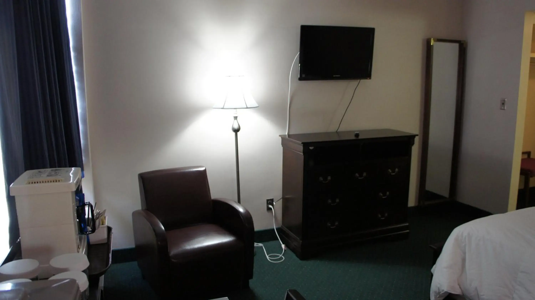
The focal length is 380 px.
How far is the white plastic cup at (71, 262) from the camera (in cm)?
156.2
